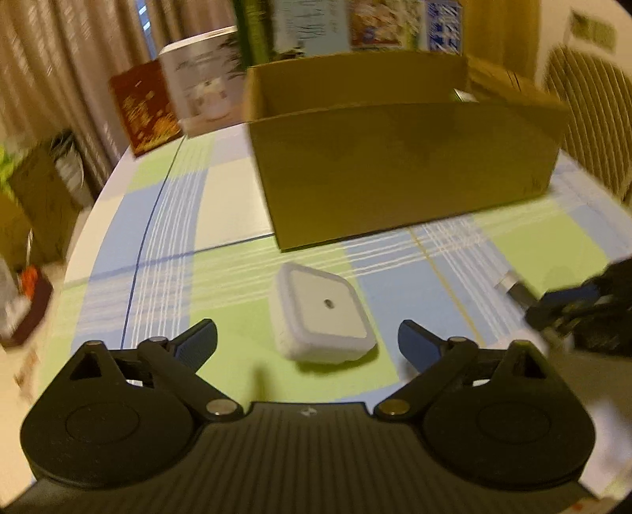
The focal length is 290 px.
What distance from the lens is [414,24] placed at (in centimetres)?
44.9

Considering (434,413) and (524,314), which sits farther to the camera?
(524,314)

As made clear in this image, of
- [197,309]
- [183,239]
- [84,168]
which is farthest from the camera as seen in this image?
[84,168]

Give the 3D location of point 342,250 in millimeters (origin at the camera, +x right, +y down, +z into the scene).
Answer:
(31, 0, 270)

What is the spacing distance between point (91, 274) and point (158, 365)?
0.303m

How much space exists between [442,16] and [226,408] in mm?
720

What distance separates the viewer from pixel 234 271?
0.874 feet

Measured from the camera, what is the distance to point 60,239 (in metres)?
0.823

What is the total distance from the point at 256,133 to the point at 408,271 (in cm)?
16.6

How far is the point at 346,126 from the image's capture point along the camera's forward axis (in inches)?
7.59

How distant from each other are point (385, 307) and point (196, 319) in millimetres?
156

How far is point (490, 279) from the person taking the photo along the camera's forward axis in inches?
8.78

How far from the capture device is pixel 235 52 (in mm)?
409

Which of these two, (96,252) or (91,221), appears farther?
(91,221)

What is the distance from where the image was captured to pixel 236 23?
370mm

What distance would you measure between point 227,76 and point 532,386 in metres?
0.551

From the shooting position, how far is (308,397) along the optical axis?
179 millimetres

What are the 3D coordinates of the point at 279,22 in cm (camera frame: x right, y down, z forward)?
(-5.0, -38.7, 38.9)

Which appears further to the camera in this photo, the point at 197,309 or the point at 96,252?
the point at 96,252

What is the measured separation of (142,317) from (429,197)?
289 millimetres

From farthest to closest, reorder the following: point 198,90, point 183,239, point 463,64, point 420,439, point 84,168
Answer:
point 84,168
point 198,90
point 463,64
point 183,239
point 420,439

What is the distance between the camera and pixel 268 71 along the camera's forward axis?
1.074 feet

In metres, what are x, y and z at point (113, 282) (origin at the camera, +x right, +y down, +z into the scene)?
(-0.216, 0.035, 0.272)
